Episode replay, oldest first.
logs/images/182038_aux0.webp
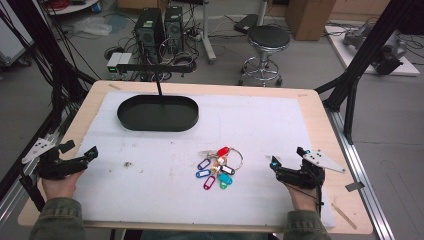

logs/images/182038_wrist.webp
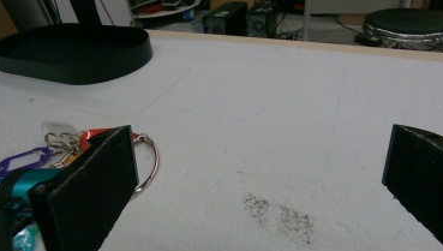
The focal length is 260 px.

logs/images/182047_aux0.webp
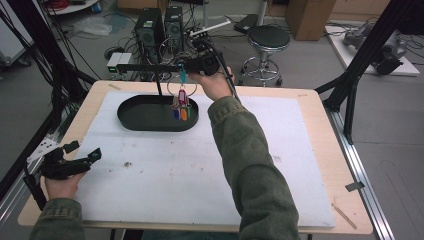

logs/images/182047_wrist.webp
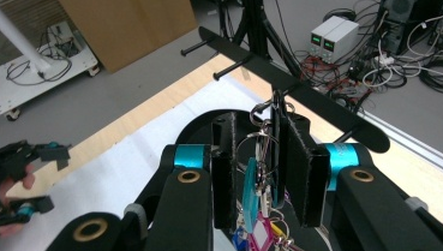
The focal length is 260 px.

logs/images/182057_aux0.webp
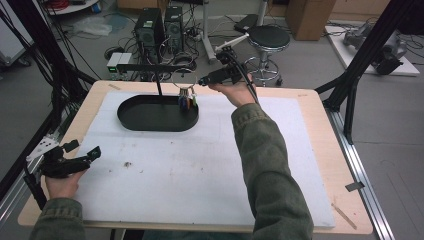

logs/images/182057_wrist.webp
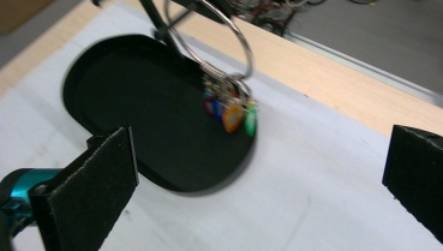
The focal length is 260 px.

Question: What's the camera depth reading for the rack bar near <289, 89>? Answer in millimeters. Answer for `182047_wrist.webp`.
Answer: 233

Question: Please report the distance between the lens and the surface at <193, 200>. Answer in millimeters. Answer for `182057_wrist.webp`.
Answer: 302

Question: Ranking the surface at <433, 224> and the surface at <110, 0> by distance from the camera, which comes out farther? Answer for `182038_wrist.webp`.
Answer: surface at <110, 0>

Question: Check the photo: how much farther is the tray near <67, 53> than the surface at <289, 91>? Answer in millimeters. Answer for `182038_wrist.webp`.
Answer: 171

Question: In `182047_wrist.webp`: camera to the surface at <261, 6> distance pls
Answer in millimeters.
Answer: 1283

